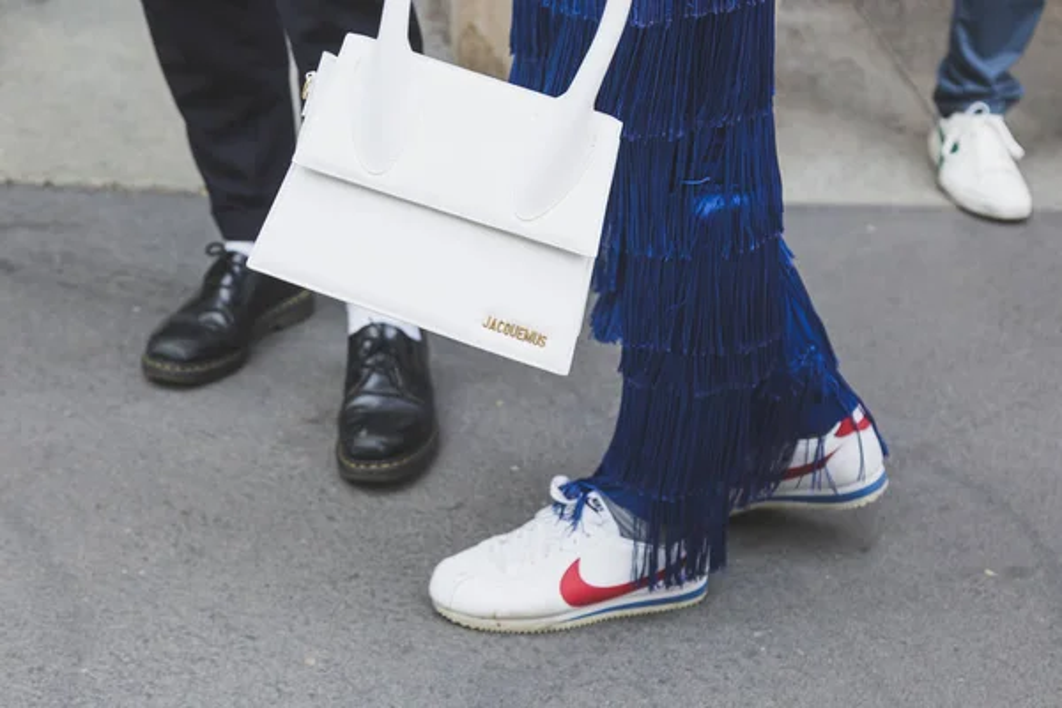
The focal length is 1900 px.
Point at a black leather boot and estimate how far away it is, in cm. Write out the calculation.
Position in the image: (222, 323)
Edges: (146, 376), (284, 282)
Apparent size = sqrt((284 - 146)^2 + (376 - 282)^2) = 167 px
Actual size: about 18.0 cm
Distance from the camera = focal length * actual size / apparent size = 1900 * 18.0 / 167 = 204.8 cm
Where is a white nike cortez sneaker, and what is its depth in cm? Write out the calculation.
Position in the image: (553, 572)
Edges: (432, 583), (705, 579)
Apparent size = sqrt((705 - 432)^2 + (583 - 579)^2) = 273 px
Actual size: about 24.4 cm
Distance from the camera = focal length * actual size / apparent size = 1900 * 24.4 / 273 = 169.8 cm
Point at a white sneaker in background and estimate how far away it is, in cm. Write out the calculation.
Position in the image: (981, 165)
Edges: (951, 115), (1015, 220)
Apparent size = sqrt((1015 - 951)^2 + (220 - 115)^2) = 123 px
Actual size: about 16.5 cm
Distance from the camera = focal length * actual size / apparent size = 1900 * 16.5 / 123 = 254.9 cm
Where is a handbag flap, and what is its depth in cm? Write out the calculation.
Position in the image: (464, 144)
Edges: (312, 98), (609, 190)
Apparent size = sqrt((609 - 312)^2 + (190 - 98)^2) = 311 px
Actual size: about 23.5 cm
Distance from the camera = focal length * actual size / apparent size = 1900 * 23.5 / 311 = 143.6 cm
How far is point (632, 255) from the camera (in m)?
1.568
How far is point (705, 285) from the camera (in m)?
1.574
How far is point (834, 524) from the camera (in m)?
1.854
